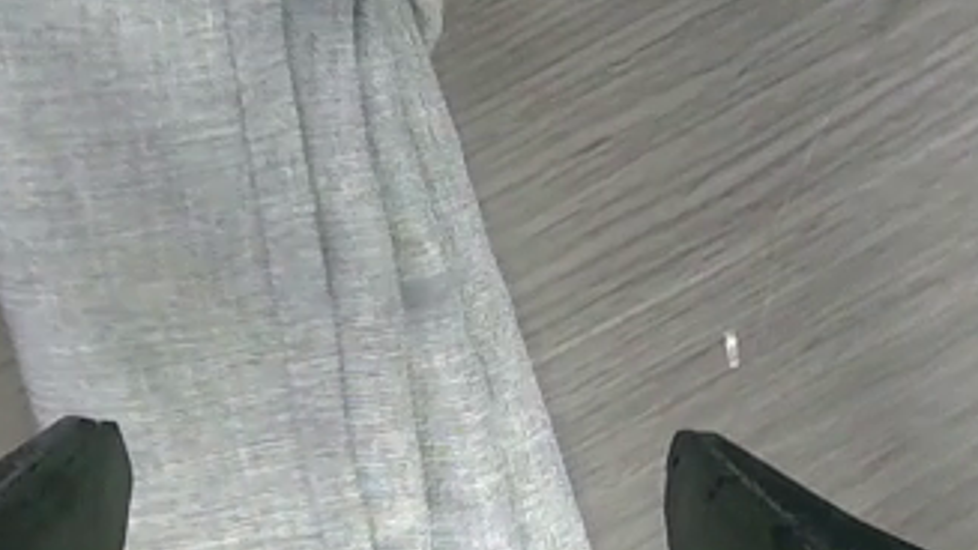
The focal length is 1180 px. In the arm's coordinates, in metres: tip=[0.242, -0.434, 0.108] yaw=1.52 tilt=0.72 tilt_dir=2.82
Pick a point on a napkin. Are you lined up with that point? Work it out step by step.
Napkin: pixel (267, 309)
Where the gripper would land if lowered straight down: (301, 333)
Gap right in the picture ~ -0.006 m
Gap up in the picture ~ 0.005 m
Picture right, in the arm's axes = (cos(yaw), sin(yaw)) = (cos(1.52), sin(1.52)) = (0.051, 0.999)
Picture up, in the arm's axes = (-sin(yaw), cos(yaw)) = (-0.999, 0.051)
Move = gap right * picture right + gap up * picture up = -0.006 * (0.051, 0.999) + 0.005 * (-0.999, 0.051) = (-0.005, -0.006) m
Target = tip + move = (0.242, -0.434) + (-0.005, -0.006) = (0.237, -0.440) m
Distance to move = sqrt((-0.005)**2 + (-0.006)**2) = 0.008 m
Lined up (within 0.02 m)? 0.008 < 0.02, so yes
